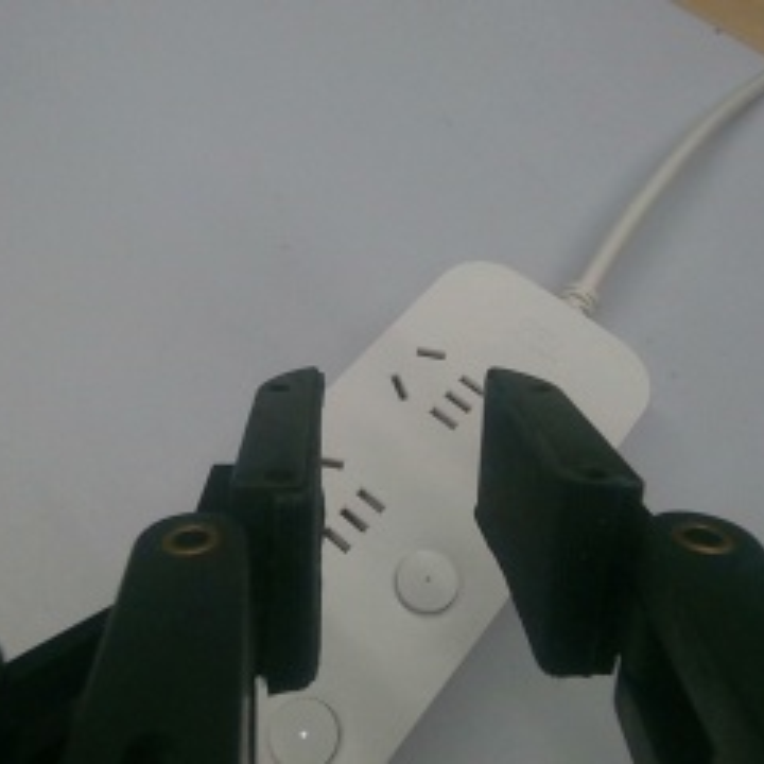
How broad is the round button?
0.014 meters.
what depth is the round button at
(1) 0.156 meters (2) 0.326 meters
1
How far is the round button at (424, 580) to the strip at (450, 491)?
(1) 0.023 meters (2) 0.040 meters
1
